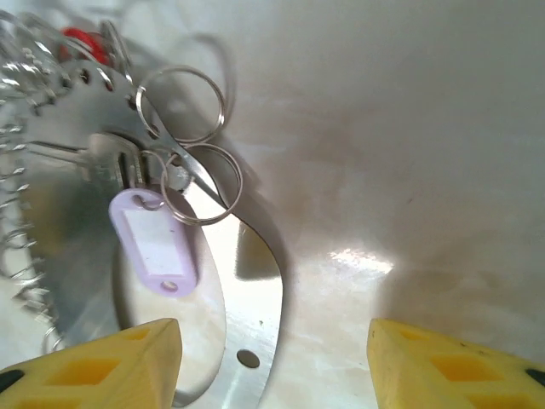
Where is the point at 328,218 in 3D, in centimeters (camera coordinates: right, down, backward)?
(1.5, 0.3, -9.3)

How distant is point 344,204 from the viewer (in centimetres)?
9.0

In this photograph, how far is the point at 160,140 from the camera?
9.6 cm

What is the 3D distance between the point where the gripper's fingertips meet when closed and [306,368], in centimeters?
3.6

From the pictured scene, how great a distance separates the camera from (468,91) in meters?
0.069

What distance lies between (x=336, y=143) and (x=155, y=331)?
0.064m

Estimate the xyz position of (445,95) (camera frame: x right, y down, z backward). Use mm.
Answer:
(37, -24, -71)

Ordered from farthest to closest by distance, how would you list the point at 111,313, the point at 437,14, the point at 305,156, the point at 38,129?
the point at 111,313 → the point at 38,129 → the point at 305,156 → the point at 437,14

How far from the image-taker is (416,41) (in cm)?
6.9

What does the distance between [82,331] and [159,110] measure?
130mm

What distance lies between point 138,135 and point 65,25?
1.74 inches

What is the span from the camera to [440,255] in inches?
3.32

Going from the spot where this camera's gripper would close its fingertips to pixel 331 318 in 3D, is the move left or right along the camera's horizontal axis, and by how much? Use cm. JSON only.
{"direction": "right", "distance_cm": 1.8}

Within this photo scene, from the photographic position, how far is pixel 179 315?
0.450 feet

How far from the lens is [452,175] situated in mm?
76

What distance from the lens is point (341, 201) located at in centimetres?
9.0

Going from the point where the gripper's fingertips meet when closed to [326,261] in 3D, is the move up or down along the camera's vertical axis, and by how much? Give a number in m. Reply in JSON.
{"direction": "up", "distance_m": 0.020}

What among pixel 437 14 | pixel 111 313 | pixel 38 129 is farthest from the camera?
pixel 111 313

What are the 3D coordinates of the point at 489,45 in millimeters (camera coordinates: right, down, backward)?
(42, -32, -65)

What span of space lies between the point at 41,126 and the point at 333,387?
0.470 ft

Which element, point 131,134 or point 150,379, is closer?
point 150,379

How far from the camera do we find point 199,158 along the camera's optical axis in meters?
0.103

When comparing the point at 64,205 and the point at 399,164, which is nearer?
the point at 399,164

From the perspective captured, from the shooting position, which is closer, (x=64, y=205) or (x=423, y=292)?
(x=423, y=292)

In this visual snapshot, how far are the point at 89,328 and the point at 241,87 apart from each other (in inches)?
5.72

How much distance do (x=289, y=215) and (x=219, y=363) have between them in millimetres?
79

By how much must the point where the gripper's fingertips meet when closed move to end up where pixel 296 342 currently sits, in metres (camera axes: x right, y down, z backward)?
(0.008, 0.012, -0.023)
